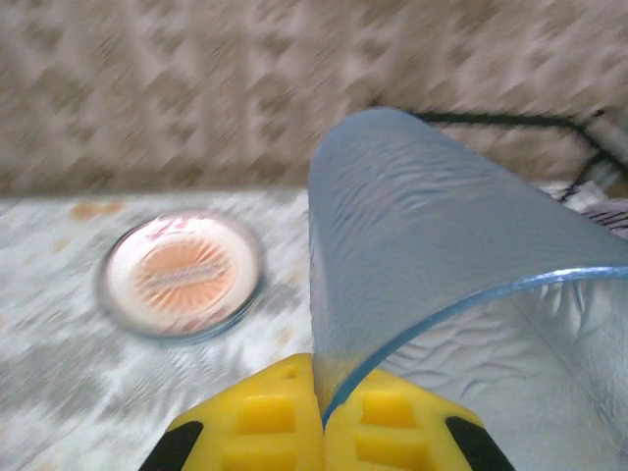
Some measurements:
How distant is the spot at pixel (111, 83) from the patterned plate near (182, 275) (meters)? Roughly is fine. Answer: 0.28 m
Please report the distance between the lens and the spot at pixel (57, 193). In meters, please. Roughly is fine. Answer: 0.62 m
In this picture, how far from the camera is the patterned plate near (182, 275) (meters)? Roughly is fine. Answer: 0.50 m
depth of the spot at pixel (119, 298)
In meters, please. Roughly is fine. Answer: 0.45 m
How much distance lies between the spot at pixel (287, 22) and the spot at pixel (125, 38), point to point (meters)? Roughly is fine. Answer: 0.21 m
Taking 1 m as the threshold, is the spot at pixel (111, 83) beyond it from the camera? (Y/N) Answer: N
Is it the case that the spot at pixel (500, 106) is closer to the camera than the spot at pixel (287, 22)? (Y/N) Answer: N
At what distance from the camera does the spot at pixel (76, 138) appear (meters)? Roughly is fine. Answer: 0.57 m
